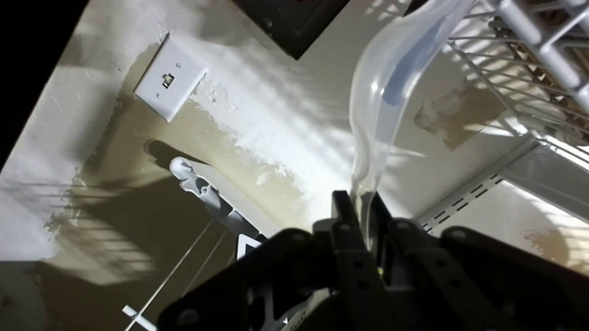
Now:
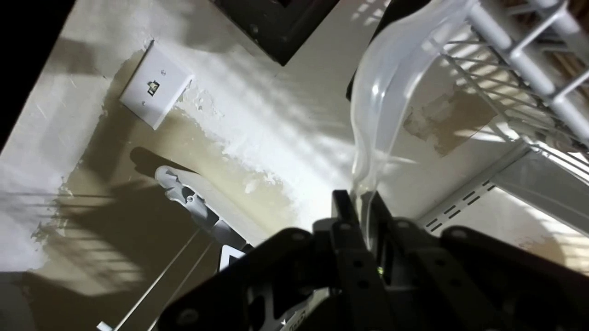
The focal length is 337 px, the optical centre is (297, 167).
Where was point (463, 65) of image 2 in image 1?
[474, 60]
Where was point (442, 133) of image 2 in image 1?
[451, 127]
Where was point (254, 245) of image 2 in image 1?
[266, 236]
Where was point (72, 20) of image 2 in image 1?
[89, 13]
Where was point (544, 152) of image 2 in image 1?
[551, 146]
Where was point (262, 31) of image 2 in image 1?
[276, 26]
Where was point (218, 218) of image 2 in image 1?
[231, 208]
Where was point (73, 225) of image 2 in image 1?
[86, 216]
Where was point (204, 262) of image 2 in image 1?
[218, 252]
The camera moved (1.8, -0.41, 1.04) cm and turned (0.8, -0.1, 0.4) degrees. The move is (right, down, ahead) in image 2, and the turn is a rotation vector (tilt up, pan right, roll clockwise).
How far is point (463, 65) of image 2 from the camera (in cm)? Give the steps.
In image 1: (474, 60)
Lens distortion: small
Without the rotation = (474, 60) rotated by (-0.8, 0.1, -0.4) degrees = (473, 64)
Shift in x = 473 - 463 = 10 px
Pixels from centre = 473 - 297 = 176 px
Depth = (focal length · move right - pixels from centre · move ahead) / shift = (337 · 1.8 - 176 · 1.04) / 10 = (606.6 - 183.04) / 10 = 423.56 / 10 = 42.4 cm
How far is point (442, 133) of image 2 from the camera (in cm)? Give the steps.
In image 1: (451, 127)
Lens distortion: small
Without the rotation = (451, 127) rotated by (-0.8, 0.1, -0.4) degrees = (451, 131)
Shift in x = 451 - 442 = 9 px, too small to triangulate
Depth by eye ≈ 45.9 cm
